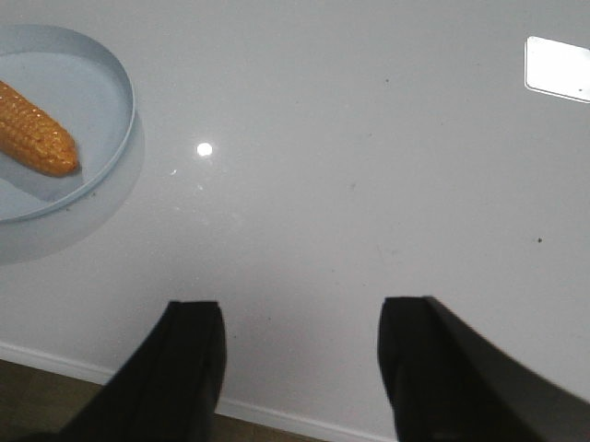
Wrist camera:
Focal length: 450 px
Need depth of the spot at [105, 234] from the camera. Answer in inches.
13.1 inches
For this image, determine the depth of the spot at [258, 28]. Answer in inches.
17.1 inches
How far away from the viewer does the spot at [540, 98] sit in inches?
16.7 inches
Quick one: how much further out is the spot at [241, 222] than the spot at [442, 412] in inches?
10.5 inches
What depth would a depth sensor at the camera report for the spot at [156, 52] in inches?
16.2 inches
